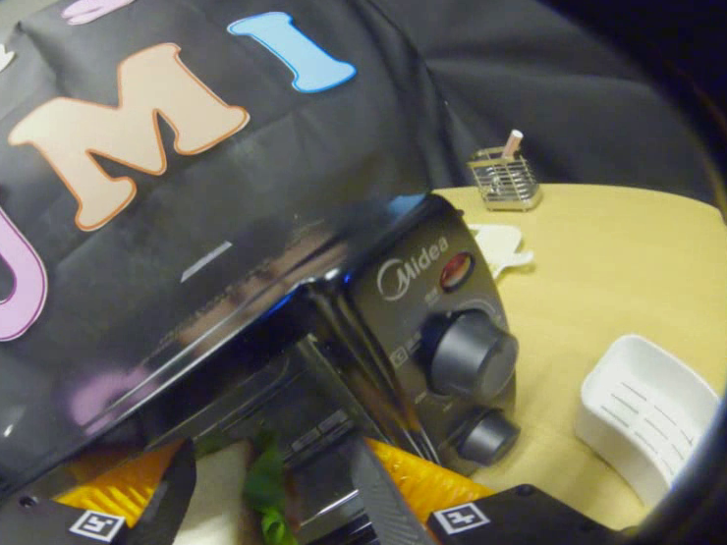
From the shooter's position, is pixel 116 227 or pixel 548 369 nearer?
pixel 548 369

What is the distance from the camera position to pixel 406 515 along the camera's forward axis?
0.225 ft

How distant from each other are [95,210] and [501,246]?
23.66 inches

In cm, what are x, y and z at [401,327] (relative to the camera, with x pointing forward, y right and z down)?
(10.6, 1.3, 2.0)

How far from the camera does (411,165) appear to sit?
668 millimetres

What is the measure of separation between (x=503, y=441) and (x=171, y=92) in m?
0.658

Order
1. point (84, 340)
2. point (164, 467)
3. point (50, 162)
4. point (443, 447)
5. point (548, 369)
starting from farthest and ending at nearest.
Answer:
point (84, 340)
point (50, 162)
point (548, 369)
point (443, 447)
point (164, 467)

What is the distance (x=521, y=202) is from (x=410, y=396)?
0.438 m

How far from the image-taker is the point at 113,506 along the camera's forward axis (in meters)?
0.048

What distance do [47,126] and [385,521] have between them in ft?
2.289

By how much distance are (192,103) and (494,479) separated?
26.45 inches

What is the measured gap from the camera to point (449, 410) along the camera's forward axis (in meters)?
0.127

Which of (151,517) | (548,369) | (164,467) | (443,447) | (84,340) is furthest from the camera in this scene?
(84,340)

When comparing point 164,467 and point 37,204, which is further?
point 37,204

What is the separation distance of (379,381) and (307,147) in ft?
1.795

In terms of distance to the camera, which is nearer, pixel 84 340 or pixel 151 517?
pixel 151 517

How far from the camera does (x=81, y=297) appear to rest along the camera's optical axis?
15.33 inches

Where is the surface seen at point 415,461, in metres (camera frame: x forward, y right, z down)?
(0.107, 0.026, 0.083)

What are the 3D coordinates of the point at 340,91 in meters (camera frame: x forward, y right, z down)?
(0.557, -0.015, -0.421)

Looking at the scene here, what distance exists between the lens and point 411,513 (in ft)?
0.227

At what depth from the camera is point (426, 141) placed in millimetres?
685

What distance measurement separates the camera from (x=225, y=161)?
1.584ft

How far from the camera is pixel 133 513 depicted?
4.9 cm
